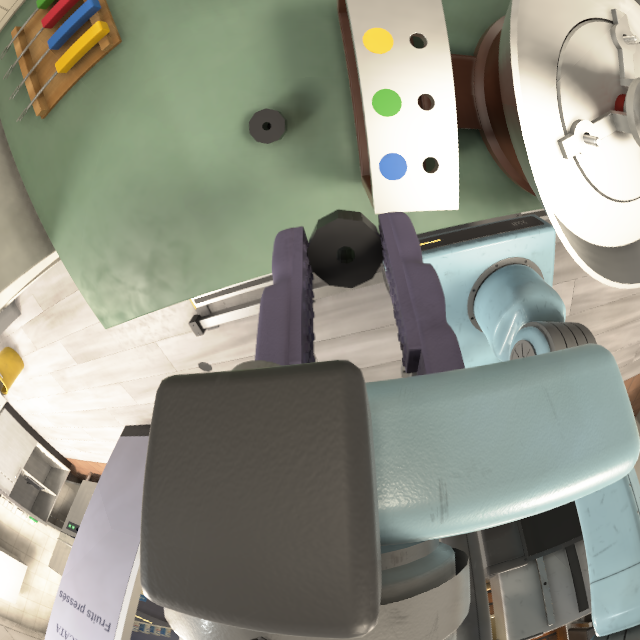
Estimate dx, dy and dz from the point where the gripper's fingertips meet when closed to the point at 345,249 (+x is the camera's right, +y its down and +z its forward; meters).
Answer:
(0.014, 0.003, 0.003)

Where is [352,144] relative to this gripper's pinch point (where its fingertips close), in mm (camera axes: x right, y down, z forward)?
(28, -102, 91)

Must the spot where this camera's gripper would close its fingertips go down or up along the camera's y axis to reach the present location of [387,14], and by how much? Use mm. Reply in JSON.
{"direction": "up", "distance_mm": 108}

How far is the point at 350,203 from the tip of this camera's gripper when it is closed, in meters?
0.14

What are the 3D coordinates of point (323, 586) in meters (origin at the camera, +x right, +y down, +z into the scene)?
(0.000, 0.028, 0.024)

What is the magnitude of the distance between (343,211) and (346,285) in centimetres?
2.7

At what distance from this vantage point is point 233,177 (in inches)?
8.82

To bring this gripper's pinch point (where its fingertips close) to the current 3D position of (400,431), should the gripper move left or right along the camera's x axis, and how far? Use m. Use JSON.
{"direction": "right", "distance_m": 0.018}

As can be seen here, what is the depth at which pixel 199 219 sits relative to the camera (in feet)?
0.81

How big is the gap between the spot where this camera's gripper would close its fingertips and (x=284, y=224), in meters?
0.14

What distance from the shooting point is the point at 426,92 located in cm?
11.0

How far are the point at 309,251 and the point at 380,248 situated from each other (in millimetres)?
25

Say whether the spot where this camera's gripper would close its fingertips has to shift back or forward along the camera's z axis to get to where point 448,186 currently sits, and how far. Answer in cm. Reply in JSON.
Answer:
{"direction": "forward", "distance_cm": 2.1}

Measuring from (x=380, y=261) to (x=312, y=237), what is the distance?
0.082 feet

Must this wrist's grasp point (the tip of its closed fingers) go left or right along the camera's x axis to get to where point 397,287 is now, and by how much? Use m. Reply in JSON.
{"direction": "right", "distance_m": 0.026}

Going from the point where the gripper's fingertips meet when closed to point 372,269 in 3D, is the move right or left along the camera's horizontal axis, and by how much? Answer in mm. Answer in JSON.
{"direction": "right", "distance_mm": 23}

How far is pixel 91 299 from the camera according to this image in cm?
30.0

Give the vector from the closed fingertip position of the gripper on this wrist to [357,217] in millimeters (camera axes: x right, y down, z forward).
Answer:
(17, -5, -14)

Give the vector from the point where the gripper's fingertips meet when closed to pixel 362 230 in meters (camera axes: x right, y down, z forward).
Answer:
(0.018, 0.000, -0.015)

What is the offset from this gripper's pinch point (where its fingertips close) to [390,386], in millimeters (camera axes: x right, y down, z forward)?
(17, 43, -57)
